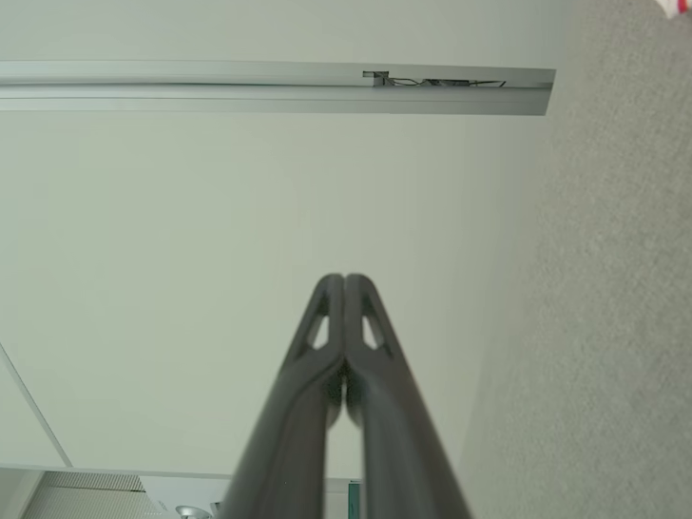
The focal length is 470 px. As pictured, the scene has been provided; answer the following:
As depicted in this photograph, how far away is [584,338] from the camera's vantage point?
0.27 meters

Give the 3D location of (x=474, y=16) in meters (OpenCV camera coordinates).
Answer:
(0.162, -0.305, 0.579)

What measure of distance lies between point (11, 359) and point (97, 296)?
312 mm

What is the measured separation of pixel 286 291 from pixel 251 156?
0.27 metres

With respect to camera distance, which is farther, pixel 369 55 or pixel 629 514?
pixel 369 55

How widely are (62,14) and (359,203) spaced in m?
0.47

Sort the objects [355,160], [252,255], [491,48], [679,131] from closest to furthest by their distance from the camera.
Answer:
[679,131] → [491,48] → [355,160] → [252,255]

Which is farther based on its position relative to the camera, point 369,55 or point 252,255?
point 252,255

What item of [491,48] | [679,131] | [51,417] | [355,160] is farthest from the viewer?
[51,417]

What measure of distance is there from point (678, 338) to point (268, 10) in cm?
57.3

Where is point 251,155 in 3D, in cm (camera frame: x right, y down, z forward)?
(-14.1, -15.7, 69.8)

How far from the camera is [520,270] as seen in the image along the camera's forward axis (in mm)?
392

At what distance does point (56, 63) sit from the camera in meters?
0.63

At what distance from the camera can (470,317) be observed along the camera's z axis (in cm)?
88.2

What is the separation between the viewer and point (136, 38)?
23.84 inches

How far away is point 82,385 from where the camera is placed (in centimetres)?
103.4

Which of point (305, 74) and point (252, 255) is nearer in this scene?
point (305, 74)

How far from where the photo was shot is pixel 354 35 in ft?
1.96

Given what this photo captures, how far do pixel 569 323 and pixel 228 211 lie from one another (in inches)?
23.13

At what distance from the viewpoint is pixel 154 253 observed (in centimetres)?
81.3

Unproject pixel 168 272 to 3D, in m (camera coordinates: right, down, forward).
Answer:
(-0.317, 0.022, 0.836)

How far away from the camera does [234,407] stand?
107.1 centimetres

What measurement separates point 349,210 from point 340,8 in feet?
0.95
